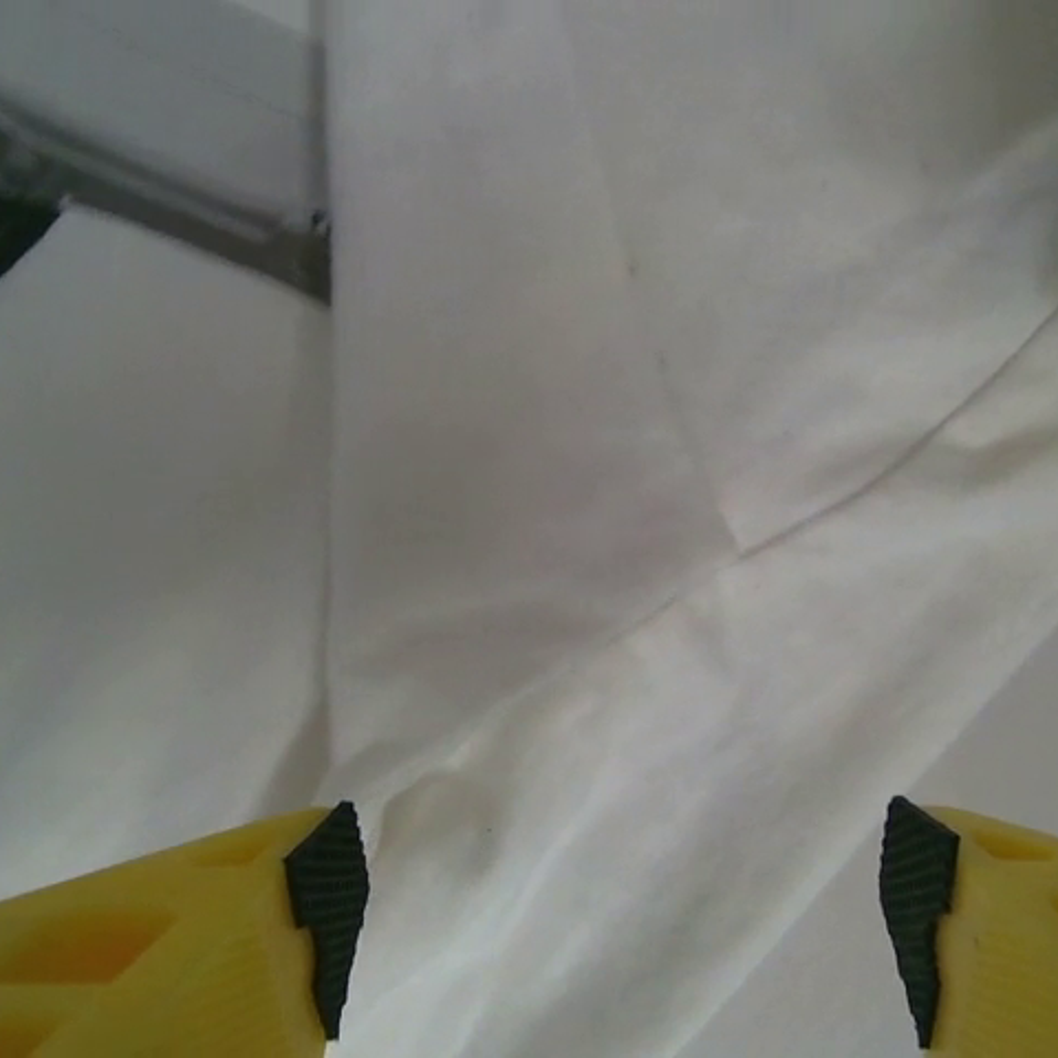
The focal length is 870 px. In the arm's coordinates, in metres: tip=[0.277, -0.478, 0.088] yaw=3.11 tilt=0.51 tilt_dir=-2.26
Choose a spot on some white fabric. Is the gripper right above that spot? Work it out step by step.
White fabric: at (721, 430)
Spot straight below the gripper: (506, 711)
Gap right in the image ≈ 0.040 m
Gap up in the image ≈ 0.049 m
Image right, in the arm's axes = (cos(yaw), sin(yaw)) = (cos(3.11), sin(3.11)) = (-1.000, 0.032)
Image up, in the arm's axes = (-sin(yaw), cos(yaw)) = (-0.032, -1.000)
Move = gap right · image right + gap up · image up = 0.040 · (-1.000, 0.032) + 0.049 · (-0.032, -1.000) = (-0.042, -0.048) m
Target = tip + move = (0.277, -0.478) + (-0.042, -0.048) = (0.235, -0.526) m
Length of the move = √((-0.042)² + (-0.048)²) = 0.064 m
Lined up (within 0.02 m)? 0.064 ≥ 0.02, so no
